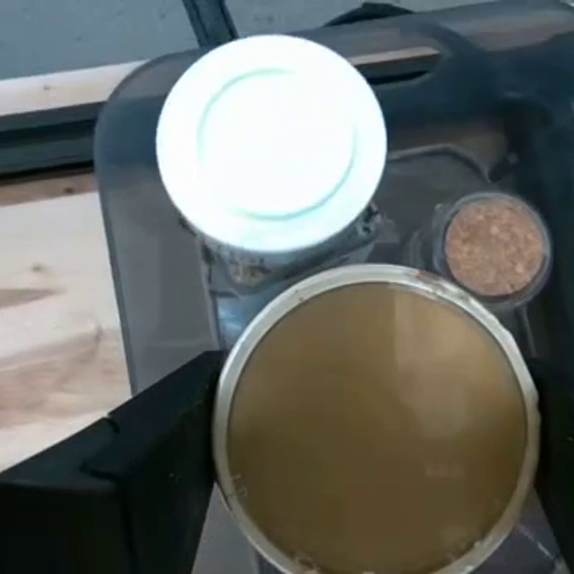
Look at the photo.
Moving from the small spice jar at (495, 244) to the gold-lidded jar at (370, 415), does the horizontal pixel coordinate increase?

no

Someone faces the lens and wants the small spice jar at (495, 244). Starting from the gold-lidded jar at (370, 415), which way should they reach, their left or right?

left

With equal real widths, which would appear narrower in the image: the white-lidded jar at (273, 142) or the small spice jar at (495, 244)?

the small spice jar

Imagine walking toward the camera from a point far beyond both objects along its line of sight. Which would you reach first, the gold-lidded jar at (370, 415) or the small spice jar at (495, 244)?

the small spice jar

